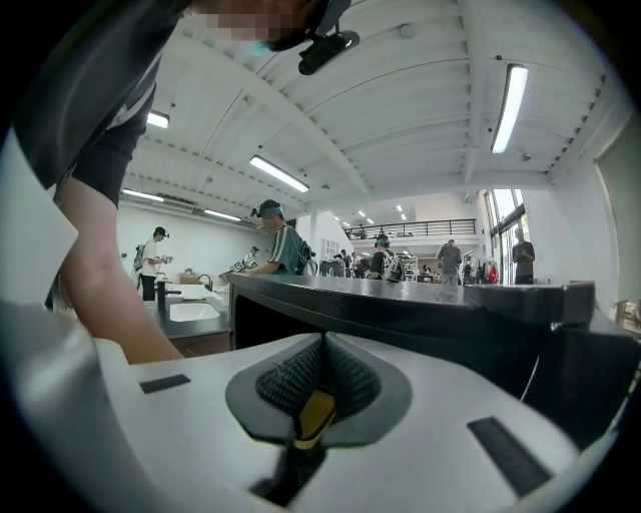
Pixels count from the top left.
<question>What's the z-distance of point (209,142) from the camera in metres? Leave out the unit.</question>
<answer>1.91</answer>
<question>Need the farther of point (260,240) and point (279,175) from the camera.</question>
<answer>point (260,240)</answer>
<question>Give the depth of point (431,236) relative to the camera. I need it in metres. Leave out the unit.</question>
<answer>4.44</answer>
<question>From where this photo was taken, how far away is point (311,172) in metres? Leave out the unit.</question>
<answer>2.96</answer>
